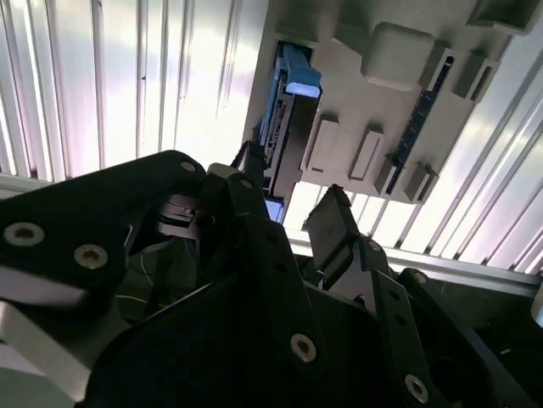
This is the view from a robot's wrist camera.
Input: What's the z-distance of point [120, 120] from the camera? Tell me briefly.
Output: Close to 0.345m.
Input: What's the z-distance of point [225, 325] from the camera? Tell me briefly.
Output: Close to 0.071m.
Input: What's the z-distance of point [59, 60] from the camera? Tell me briefly.
Output: Close to 0.316m.
Input: What's the z-distance of point [209, 338] from the camera? Tell me briefly.
Output: Close to 0.066m.
Input: What's the z-distance of point [235, 356] from the camera? Tell me briefly.
Output: Close to 0.066m.
Input: What's the z-distance of point [238, 217] from the camera? Tell me briefly.
Output: Close to 0.094m.
Input: How far away does point [386, 139] sit from the point where this was shot? Tell me briefly.
Output: Maybe 0.338m.
Input: In the actual world, point [238, 217] is how far from point [235, 356]? Tell me briefly.
Output: Straight line: 0.039m.
